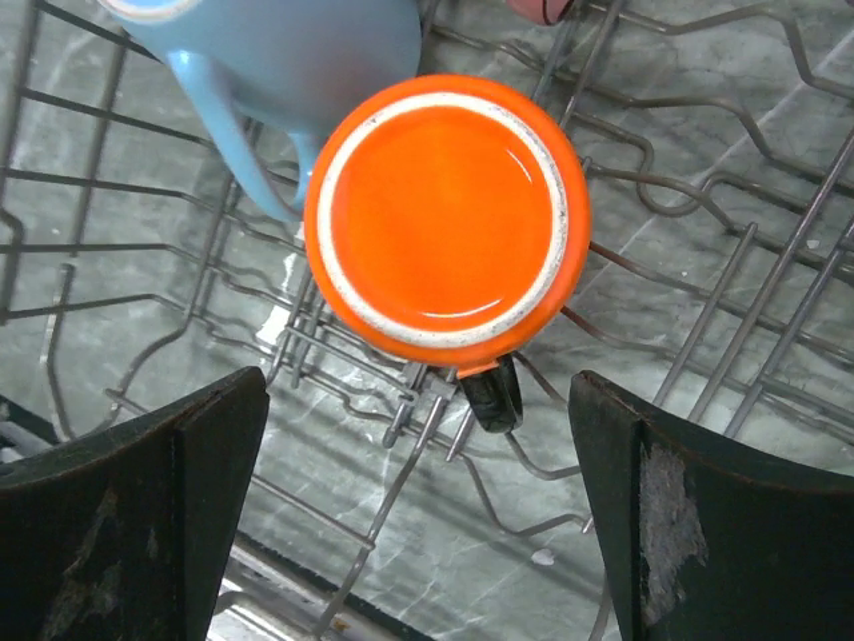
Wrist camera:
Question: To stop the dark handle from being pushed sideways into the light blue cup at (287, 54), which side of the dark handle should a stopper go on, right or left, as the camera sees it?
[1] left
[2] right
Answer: 1

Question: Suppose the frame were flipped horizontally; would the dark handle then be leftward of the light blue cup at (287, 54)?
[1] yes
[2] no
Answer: 1

